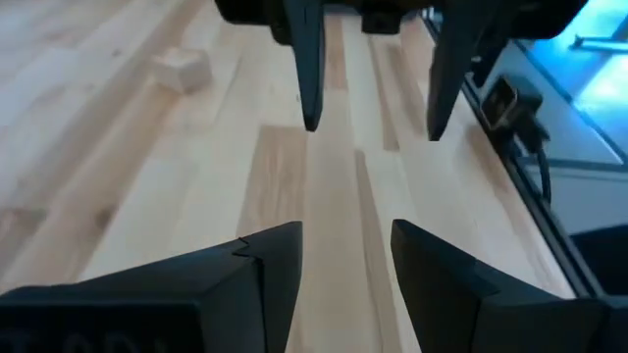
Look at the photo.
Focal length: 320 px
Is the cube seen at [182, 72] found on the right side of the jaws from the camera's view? no
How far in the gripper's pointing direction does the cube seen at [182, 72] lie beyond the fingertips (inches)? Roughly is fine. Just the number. 10
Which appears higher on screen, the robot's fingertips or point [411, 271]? the robot's fingertips
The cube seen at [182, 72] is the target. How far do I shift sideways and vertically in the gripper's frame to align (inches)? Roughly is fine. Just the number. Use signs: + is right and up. [-6, 2]
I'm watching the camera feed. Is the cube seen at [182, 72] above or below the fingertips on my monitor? above
